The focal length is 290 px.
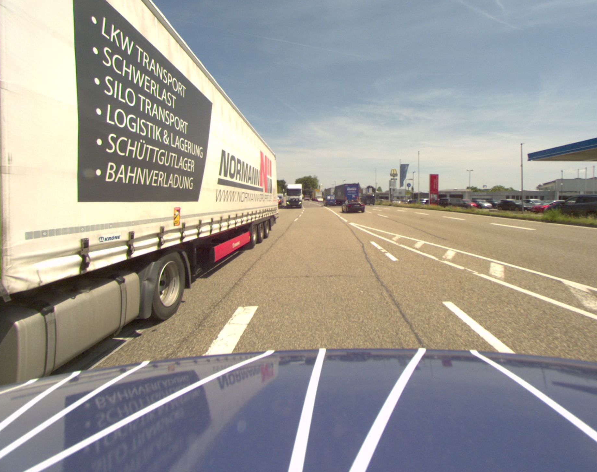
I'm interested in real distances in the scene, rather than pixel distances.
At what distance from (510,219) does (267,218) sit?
46.2 feet

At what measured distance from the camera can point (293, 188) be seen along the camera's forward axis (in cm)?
4628

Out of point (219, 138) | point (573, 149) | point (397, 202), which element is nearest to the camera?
point (219, 138)

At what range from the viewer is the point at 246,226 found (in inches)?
331

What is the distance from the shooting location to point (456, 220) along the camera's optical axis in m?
16.5

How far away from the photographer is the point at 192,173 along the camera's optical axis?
4559 mm

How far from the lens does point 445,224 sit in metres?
14.9

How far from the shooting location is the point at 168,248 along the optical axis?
161 inches

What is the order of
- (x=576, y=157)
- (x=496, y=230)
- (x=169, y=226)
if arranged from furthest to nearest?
(x=576, y=157) → (x=496, y=230) → (x=169, y=226)

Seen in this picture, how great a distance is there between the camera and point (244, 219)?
7.95 meters

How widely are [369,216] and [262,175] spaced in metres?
14.0

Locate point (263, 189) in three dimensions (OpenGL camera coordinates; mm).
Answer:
(-1265, 1722, -10780)

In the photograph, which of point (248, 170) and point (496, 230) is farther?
point (496, 230)

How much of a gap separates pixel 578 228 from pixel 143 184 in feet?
52.0

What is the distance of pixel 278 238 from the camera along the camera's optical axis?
13055 mm

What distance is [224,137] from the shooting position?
6180mm

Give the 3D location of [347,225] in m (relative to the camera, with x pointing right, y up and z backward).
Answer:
(2.85, 0.65, -16.67)

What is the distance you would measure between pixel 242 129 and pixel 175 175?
4.48 m

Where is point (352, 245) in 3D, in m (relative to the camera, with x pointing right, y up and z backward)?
(1.85, -0.30, -9.99)

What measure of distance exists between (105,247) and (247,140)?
6.22m

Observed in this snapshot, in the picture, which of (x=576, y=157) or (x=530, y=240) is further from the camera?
(x=576, y=157)

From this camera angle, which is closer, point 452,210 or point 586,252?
point 586,252

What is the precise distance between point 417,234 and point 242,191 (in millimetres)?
7494
